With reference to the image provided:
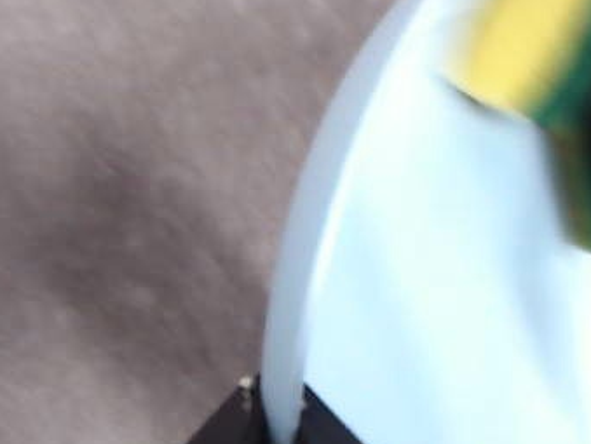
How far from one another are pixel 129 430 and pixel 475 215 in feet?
0.512

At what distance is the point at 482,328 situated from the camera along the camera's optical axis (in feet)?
0.568

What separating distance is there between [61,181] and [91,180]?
1.1 centimetres

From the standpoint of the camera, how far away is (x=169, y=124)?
0.305 m

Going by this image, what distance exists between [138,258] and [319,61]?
0.391 feet

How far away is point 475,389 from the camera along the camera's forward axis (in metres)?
0.170

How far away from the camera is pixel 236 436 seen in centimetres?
10.6

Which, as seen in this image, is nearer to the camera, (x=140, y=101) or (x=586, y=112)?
(x=586, y=112)

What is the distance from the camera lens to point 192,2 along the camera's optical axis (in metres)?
0.323

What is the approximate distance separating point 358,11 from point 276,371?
26.7 centimetres

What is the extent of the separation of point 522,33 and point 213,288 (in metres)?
0.159

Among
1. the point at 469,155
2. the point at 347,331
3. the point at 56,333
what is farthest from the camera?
the point at 56,333

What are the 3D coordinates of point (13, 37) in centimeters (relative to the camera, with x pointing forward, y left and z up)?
(28.4, 10.1, 6.6)

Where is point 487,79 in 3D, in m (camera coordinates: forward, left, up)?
(0.175, -0.042, 0.031)

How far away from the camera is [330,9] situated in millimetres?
354

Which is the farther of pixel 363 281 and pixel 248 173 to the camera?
pixel 248 173

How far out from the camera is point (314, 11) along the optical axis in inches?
13.80

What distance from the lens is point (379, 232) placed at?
0.154 m

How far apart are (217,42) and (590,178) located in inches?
6.85

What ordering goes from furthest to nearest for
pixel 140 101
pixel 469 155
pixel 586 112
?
pixel 140 101
pixel 586 112
pixel 469 155

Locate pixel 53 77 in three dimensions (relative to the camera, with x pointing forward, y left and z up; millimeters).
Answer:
(288, 88, 53)

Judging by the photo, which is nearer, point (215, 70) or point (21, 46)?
point (21, 46)

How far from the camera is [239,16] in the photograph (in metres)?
0.332
